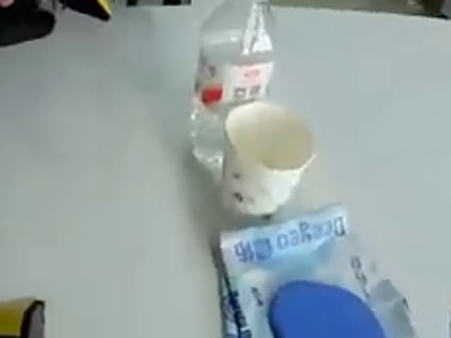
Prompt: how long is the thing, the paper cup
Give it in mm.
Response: 85 mm.

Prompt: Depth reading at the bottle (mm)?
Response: 298 mm.

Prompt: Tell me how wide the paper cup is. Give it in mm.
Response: 60 mm.

